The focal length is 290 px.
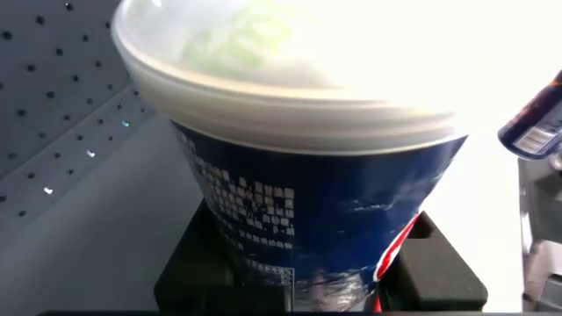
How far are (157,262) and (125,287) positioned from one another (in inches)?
1.13

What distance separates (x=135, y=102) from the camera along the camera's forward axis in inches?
12.64

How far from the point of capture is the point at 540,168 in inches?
18.64

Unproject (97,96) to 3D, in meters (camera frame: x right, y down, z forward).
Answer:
(-0.177, -0.065, 0.275)

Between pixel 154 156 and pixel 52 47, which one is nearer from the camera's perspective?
pixel 52 47

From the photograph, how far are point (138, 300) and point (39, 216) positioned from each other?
0.433 ft

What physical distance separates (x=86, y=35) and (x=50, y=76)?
4.8 centimetres

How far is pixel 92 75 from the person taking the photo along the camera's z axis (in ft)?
0.869

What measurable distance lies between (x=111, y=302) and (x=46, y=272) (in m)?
0.064

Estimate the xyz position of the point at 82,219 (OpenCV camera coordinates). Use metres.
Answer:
(-0.181, 0.052, 0.262)

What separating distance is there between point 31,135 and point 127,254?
0.126 m

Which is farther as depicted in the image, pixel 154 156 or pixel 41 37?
pixel 154 156

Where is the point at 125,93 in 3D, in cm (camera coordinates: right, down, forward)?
(-16.6, -7.5, 30.5)

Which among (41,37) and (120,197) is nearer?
(41,37)

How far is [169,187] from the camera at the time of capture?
0.944ft

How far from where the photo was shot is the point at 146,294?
22.4 centimetres

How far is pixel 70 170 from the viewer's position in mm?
278

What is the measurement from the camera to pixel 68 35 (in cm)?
23.5

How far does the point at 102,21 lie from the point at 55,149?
0.123m

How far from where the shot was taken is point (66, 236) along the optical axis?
25.2 centimetres

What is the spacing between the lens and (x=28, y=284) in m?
0.226
